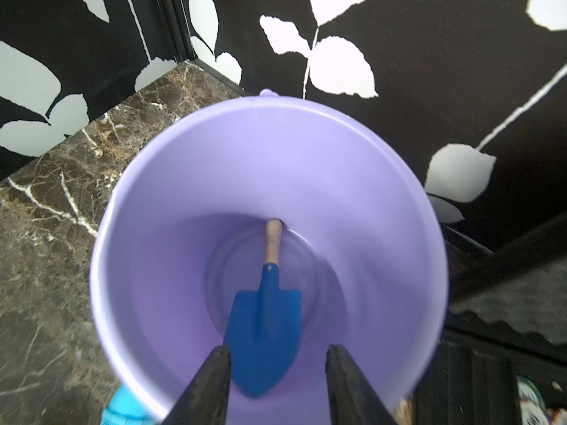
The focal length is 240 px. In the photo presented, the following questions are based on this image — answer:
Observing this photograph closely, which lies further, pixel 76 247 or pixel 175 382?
pixel 76 247

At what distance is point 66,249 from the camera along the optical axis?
30.1cm

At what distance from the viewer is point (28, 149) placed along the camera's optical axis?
0.382 metres

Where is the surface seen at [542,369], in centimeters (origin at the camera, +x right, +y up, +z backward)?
(28.3, -16.1, -26.6)

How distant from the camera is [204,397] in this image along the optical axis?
0.212 feet

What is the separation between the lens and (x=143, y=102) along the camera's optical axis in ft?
1.363

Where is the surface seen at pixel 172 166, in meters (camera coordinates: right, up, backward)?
(-0.084, 0.032, -0.178)

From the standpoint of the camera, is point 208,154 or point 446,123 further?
point 446,123

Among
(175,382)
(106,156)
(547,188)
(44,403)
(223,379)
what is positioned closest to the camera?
(223,379)

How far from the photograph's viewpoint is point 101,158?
36.2cm

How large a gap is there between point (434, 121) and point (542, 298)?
0.200m

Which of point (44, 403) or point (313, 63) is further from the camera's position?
point (313, 63)

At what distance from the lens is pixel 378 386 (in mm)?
122

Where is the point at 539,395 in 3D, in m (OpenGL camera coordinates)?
(0.282, -0.189, -0.267)

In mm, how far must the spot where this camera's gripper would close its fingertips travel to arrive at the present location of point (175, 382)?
70

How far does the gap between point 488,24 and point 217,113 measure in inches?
9.84

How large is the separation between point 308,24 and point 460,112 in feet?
0.695

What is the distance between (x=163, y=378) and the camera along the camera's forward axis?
0.118m

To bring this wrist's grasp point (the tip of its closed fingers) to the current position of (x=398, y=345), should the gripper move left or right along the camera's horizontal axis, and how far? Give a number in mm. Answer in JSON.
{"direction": "right", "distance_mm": 66}

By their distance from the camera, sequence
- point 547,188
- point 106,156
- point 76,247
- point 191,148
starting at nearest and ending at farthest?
point 191,148, point 547,188, point 76,247, point 106,156

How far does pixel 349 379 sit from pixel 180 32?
0.581 metres

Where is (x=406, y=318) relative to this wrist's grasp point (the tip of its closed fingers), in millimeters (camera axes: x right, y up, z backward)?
(75, -5, -47)

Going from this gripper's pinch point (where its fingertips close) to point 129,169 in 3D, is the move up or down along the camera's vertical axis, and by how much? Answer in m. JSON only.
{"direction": "up", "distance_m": 0.079}

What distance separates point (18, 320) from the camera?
0.862ft

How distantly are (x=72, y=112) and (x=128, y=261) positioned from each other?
42.4 cm

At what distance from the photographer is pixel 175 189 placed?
0.618 ft

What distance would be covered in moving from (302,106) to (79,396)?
1.148 ft
